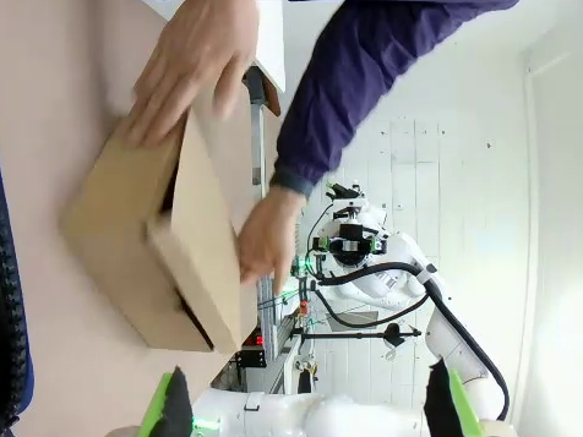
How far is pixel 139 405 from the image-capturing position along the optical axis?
0.491 m

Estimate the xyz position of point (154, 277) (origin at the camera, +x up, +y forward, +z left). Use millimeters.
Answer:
(-56, 414, 133)

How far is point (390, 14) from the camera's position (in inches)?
21.47

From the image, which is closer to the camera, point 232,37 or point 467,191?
point 232,37

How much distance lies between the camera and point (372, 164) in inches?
132.83

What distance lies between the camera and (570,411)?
94.57 inches

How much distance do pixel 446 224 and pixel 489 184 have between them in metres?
0.477

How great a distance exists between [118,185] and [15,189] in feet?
0.348

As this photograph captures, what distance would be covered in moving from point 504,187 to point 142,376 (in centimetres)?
335.0

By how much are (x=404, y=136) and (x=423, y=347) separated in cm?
169.6

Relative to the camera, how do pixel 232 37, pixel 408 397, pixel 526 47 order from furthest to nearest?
pixel 408 397
pixel 526 47
pixel 232 37

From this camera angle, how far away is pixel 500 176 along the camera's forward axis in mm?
3242

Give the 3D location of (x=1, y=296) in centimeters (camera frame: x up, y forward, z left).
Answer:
(-3.6, 17.8, 13.9)

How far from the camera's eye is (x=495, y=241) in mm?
3313

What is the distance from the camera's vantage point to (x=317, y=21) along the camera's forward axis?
9.291ft

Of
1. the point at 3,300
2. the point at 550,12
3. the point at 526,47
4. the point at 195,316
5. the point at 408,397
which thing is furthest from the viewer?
the point at 408,397

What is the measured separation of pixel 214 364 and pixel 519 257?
3212 millimetres

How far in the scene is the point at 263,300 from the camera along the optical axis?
1950mm

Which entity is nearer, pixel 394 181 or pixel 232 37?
pixel 232 37

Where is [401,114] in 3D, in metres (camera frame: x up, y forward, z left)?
(0.804, 3.281, -0.841)

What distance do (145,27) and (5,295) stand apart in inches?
18.06

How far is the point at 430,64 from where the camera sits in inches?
124.83

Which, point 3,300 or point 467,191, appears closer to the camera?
point 3,300
